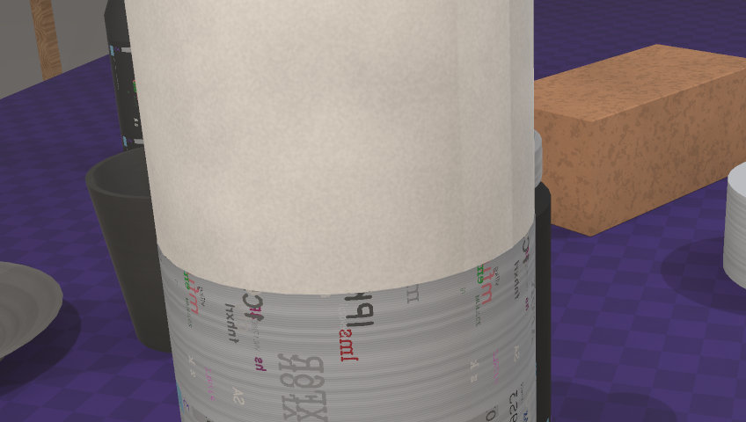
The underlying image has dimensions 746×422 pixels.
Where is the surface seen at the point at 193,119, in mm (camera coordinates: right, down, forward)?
(-35, -18, 219)

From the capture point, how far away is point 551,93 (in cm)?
67.0

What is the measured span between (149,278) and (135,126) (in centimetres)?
29.0

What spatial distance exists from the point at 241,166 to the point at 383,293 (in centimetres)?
3.8

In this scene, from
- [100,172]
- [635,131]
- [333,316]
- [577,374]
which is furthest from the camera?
[635,131]

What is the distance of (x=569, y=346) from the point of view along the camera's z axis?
0.519 meters

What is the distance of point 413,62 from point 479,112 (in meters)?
0.020

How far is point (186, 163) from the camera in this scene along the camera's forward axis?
22.4 centimetres

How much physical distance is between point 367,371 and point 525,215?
49mm

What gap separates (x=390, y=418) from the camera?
0.233m

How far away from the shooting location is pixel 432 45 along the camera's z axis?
0.686ft

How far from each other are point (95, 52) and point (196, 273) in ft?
14.070

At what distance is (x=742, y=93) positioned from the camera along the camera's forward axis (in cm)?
70.6

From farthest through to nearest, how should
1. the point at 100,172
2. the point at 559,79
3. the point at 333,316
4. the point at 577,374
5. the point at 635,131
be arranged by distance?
the point at 559,79
the point at 635,131
the point at 100,172
the point at 577,374
the point at 333,316

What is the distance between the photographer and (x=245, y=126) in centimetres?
21.3

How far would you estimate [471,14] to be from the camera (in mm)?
212

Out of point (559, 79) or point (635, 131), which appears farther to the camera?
point (559, 79)

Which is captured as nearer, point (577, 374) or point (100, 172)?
point (577, 374)

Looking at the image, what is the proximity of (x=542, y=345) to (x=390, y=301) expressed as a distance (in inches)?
5.25

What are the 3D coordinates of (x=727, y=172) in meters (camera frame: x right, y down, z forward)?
(0.227, -0.025, 0.716)

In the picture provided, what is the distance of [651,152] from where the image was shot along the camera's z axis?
0.657 m

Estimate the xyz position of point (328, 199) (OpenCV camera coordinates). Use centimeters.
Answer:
(-0.9, -0.2, 21.5)

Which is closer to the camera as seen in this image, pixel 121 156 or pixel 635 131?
pixel 121 156
